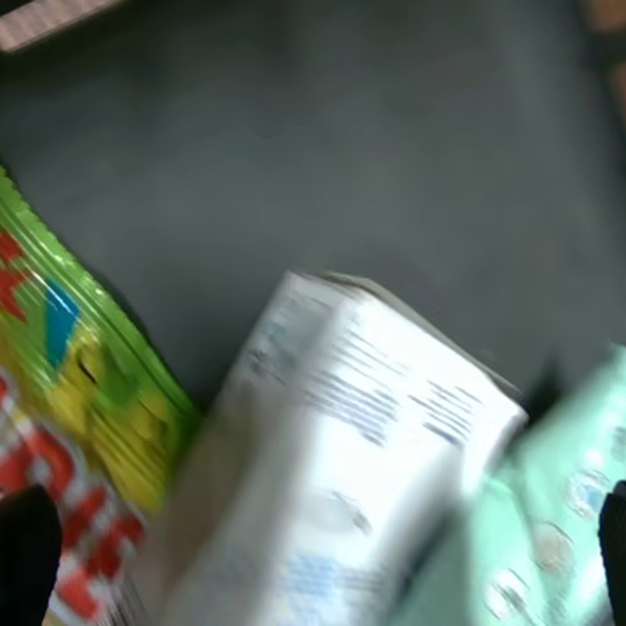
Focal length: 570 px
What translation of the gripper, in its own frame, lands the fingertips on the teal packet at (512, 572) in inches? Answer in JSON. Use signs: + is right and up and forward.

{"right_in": 1.8, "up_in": -2.0, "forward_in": 1.2}

